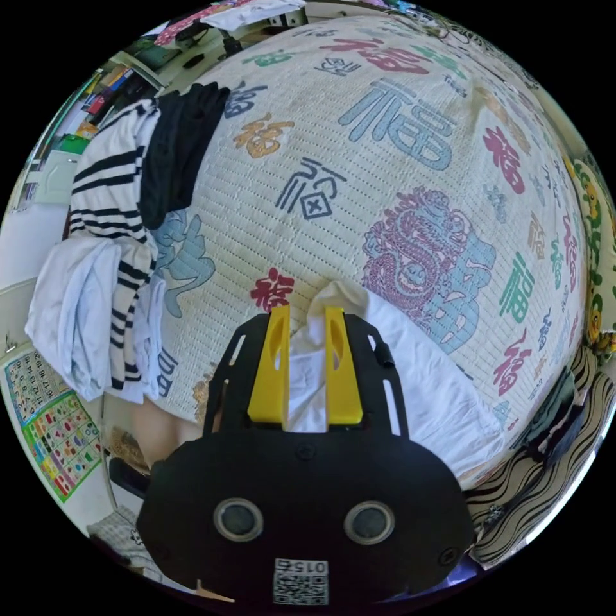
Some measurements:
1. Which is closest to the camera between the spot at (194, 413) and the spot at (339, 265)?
spot at (339, 265)
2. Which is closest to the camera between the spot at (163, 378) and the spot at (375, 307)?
spot at (375, 307)
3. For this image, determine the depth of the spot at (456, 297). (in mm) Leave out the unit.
176
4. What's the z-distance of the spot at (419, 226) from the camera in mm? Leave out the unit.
162
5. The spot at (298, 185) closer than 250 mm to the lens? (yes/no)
yes
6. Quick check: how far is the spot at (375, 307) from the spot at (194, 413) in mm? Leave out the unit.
312
